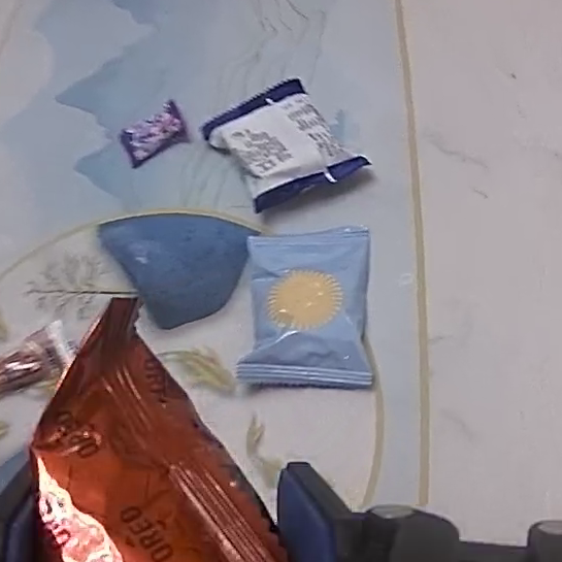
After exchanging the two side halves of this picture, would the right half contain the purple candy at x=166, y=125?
Yes.

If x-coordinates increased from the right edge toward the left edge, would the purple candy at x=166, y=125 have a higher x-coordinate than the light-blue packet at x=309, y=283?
Yes.

